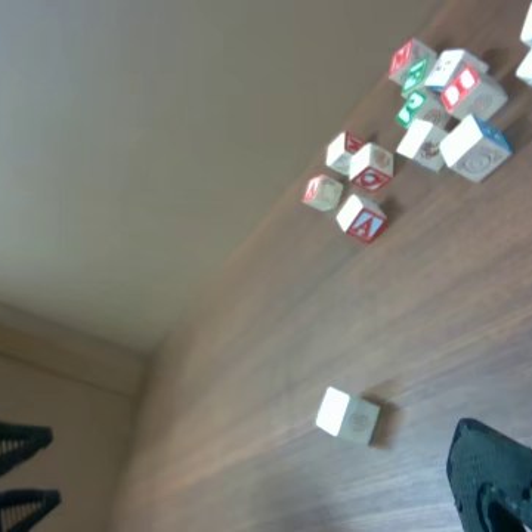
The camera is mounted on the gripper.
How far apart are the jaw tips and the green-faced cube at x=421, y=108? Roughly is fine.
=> 0.39 meters
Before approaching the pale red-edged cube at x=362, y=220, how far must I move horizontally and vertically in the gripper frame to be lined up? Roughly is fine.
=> right by 0.13 meters, then down by 0.07 meters
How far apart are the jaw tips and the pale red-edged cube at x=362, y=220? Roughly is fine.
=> 0.37 meters
